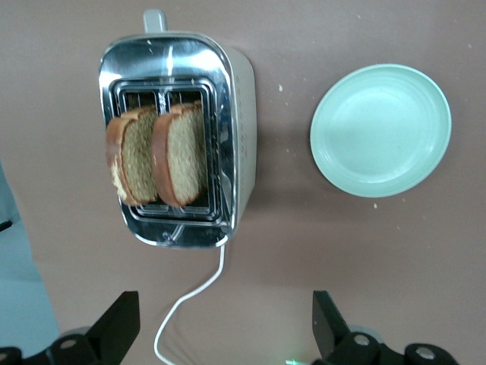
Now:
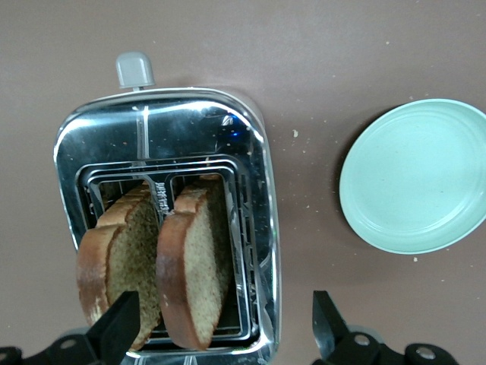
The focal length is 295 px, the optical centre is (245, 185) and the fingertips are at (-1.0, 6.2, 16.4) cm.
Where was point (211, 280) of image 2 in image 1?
[190, 167]
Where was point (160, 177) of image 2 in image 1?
[162, 91]
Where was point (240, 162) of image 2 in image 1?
[213, 84]
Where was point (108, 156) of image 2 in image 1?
[131, 73]
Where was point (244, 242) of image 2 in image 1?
[213, 142]
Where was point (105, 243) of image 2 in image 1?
[123, 124]
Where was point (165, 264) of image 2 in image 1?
[156, 137]
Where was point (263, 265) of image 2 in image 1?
[226, 160]
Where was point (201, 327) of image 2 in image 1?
[178, 189]
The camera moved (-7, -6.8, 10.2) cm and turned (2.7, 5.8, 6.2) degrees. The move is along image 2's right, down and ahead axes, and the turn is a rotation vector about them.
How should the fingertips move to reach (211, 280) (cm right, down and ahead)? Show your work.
Match in image 1: (190, 167)
Lens distortion: small
Without the rotation = (190, 167) rotated by (-2.7, -5.8, -6.2) degrees = (158, 188)
Parallax in y = 188 - 280 = -92 px
Pixels from centre = 188 - 185 = 3 px
Depth = (focal length * move down - pixels from centre * move ahead) / parallax = (295 * (-6.8) - 3 * 10.2) / (-92) = (-2006 - 30.6) / (-92) = -2036.6 / (-92) = 22.1 cm
Right of the camera = (x - centre x) * depth / focal length = (211 - 245) * 22.1 / 295 = -2.5 cm
Down from the camera = (y - centre y) * depth / focal length = (280 - 185) * 22.1 / 295 = 7.1 cm
Offset = (right, down, depth) - fingertips = (-2.5, 7.1, 22.1) - (-1.0, 6.2, 16.4) = (-1.5, 0.9, 5.7) cm
Is that point where the fingertips would close? no
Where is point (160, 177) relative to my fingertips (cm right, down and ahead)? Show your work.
Match in image 1: (162, 91)
Lens distortion: small
Without the rotation = (162, 91) rotated by (-2.7, -5.8, -6.2) degrees = (121, 114)
Parallax in y = 114 - 177 = -63 px
Pixels from centre = 114 - 185 = -71 px
Depth = (focal length * move down - pixels from centre * move ahead) / parallax = (295 * (-6.8) - (-71) * 10.2) / (-63) = (-2006 - (-724.2)) / (-63) = -1281.8 / (-63) = 20.3 cm
Right of the camera = (x - centre x) * depth / focal length = (160 - 245) * 20.3 / 295 = -5.8 cm
Down from the camera = (y - centre y) * depth / focal length = (177 - 185) * 20.3 / 295 = -0.6 cm
Offset = (right, down, depth) - fingertips = (-5.8, -0.6, 20.3) - (-1.0, 6.2, 16.4) = (-4.8, -6.8, 3.9) cm
Is that point where the fingertips would close? no
